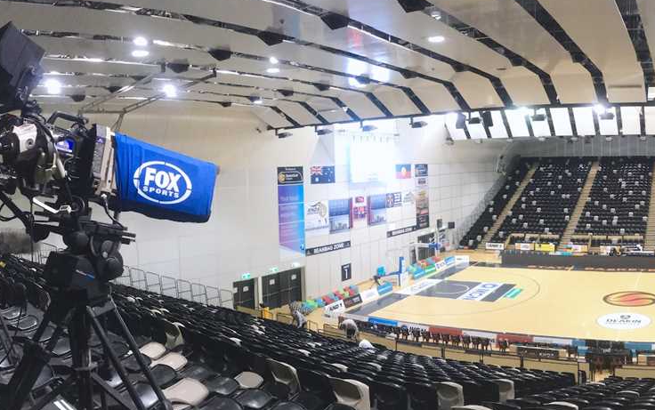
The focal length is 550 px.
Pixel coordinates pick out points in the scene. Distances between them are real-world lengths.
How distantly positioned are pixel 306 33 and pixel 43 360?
758 centimetres

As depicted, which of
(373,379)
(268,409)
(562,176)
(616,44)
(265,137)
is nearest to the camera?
(268,409)

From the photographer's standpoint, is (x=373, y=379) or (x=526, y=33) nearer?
(x=373, y=379)

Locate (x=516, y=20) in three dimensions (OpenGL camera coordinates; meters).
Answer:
(2.90, 2.83, -8.33)

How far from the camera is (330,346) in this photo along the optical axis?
1215 cm

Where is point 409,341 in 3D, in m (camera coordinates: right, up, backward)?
(2.45, -4.06, -16.18)

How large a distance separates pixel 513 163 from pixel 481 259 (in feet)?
46.2

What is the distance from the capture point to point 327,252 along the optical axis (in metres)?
26.3

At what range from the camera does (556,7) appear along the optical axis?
7.68 metres

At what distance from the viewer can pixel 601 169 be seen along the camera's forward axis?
3951 cm

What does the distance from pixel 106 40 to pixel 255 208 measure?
45.6 ft

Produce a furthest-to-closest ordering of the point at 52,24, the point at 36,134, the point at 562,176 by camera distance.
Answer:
1. the point at 562,176
2. the point at 52,24
3. the point at 36,134

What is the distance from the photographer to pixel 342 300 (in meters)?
23.0

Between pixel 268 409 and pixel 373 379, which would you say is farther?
pixel 373 379

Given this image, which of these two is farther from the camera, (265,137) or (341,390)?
(265,137)

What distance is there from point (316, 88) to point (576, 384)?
982 centimetres

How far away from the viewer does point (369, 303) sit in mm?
23895

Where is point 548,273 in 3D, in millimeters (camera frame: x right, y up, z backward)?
(11447, -3549, -27894)

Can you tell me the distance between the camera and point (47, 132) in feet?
7.83

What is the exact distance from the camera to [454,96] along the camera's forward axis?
47.3ft

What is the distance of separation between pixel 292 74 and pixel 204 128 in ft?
27.0

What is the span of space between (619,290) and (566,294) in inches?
97.4

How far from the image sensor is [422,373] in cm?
881
